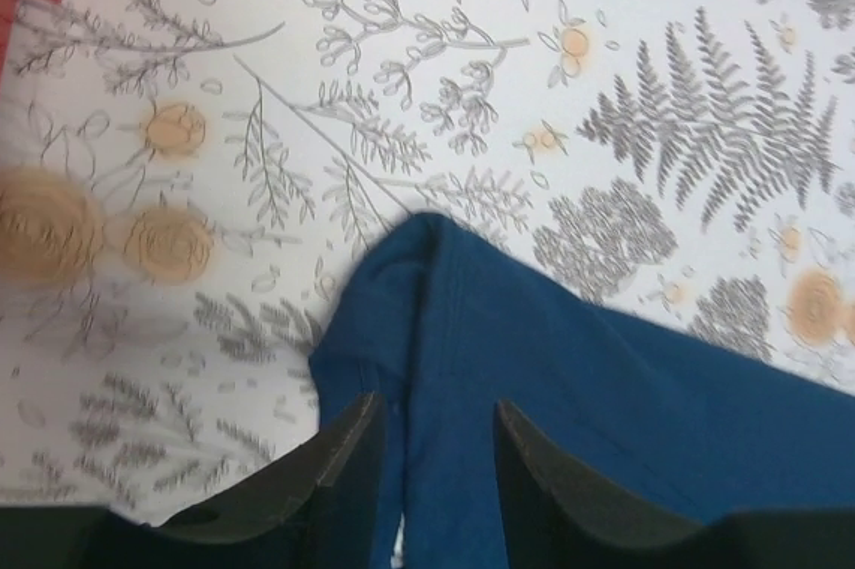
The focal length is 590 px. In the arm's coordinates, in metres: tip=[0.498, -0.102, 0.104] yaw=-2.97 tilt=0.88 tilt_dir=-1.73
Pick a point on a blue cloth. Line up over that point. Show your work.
Blue cloth: pixel (445, 325)
Spot straight below the gripper: (356, 371)
Error right in the image ≈ 0.035 m
Error up in the image ≈ 0.018 m
Image right, in the arm's axes = (cos(yaw), sin(yaw)) = (cos(-2.97), sin(-2.97)) = (-0.985, -0.171)
Image up, in the arm's axes = (-sin(yaw), cos(yaw)) = (0.171, -0.985)
Move = error right × image right + error up × image up = 0.035 × (-0.985, -0.171) + 0.018 × (0.171, -0.985) = (-0.031, -0.024) m
Goal = tip + move = (0.498, -0.102) + (-0.031, -0.024) = (0.467, -0.126) m
Length of the move = √((-0.031)² + (-0.024)²) = 0.039 m
Already lined up (within 0.02 m)? 0.039 ≥ 0.02, so no
